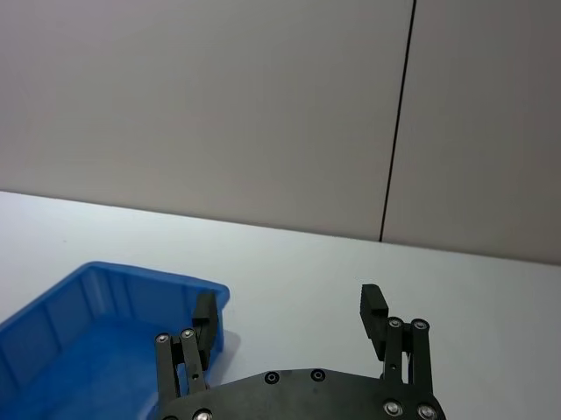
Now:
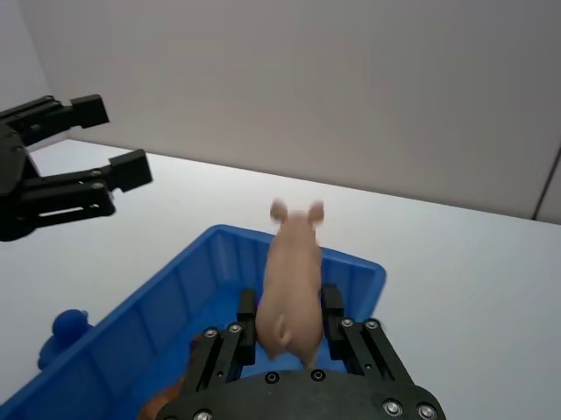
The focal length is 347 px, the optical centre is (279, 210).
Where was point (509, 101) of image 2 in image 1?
[344, 148]
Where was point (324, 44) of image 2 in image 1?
[199, 100]
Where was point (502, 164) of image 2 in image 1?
[348, 197]
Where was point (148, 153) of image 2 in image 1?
[41, 196]
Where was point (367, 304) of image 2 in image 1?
hidden
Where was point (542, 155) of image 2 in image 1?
[374, 190]
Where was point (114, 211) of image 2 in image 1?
out of view
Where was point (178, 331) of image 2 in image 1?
[46, 364]
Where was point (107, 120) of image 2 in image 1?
out of view
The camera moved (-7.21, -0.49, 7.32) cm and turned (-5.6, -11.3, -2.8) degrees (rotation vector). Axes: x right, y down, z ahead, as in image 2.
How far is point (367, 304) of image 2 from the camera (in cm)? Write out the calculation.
In image 1: hidden, so can't triangulate
Depth ≈ 25.9 cm
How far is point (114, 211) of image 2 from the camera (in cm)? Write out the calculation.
In image 1: out of view, so can't triangulate
Depth ≈ 17.4 cm
